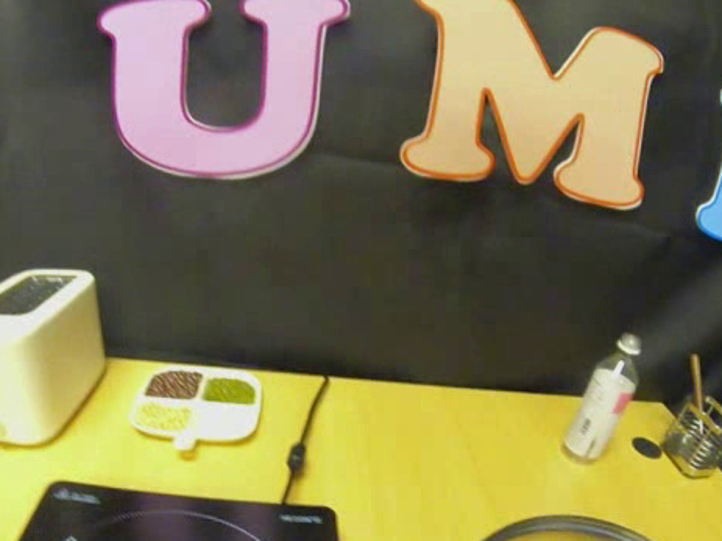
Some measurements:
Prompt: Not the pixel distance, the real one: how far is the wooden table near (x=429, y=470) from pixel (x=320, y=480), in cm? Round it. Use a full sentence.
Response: The real-world distance between the wooden table near (x=429, y=470) and pixel (x=320, y=480) is approximately 13 cm.

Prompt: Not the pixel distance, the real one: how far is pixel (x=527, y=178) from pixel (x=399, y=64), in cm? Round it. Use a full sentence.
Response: The real-world distance between pixel (x=527, y=178) and pixel (x=399, y=64) is approximately 21 cm.

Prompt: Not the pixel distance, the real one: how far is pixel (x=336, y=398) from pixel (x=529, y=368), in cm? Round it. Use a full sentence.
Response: The real-world distance between pixel (x=336, y=398) and pixel (x=529, y=368) is approximately 29 cm.

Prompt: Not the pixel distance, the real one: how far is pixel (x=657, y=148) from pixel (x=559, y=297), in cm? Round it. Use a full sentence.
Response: The real-world distance between pixel (x=657, y=148) and pixel (x=559, y=297) is approximately 28 cm.

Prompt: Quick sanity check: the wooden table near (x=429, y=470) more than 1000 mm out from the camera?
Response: no

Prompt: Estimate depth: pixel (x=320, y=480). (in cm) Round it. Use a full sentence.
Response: Relative to the camera, pixel (x=320, y=480) sits at a depth of 47 cm.

